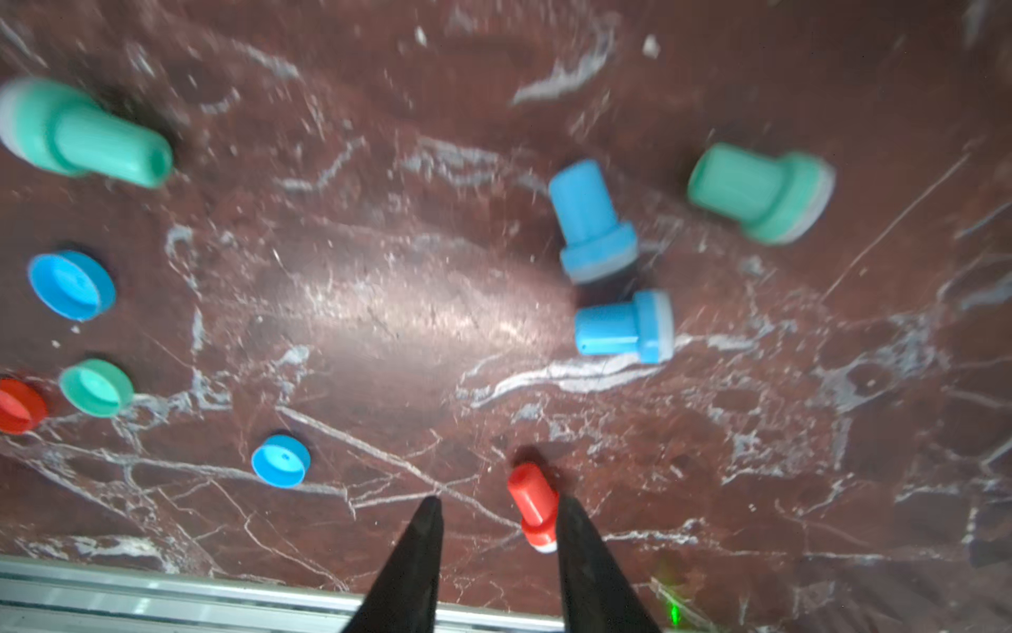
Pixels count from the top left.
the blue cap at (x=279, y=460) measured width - 1.1 in
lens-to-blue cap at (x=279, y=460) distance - 7.3 in
